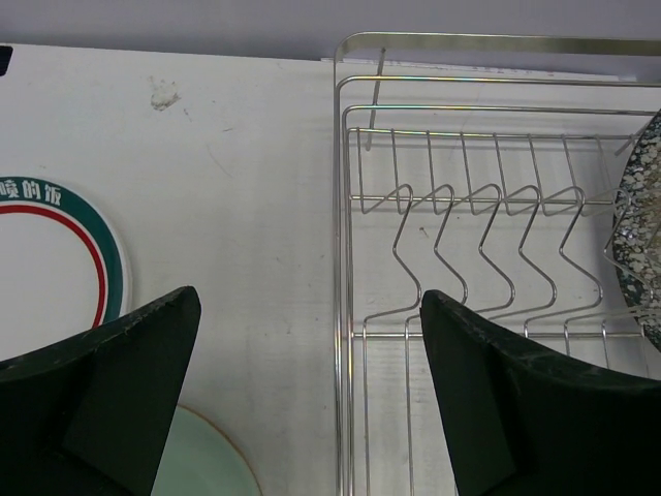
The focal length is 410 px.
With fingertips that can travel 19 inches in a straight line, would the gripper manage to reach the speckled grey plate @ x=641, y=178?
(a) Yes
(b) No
a
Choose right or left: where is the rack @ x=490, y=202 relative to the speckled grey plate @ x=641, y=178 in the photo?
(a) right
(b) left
b
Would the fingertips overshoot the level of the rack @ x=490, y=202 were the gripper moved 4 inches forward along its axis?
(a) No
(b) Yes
a
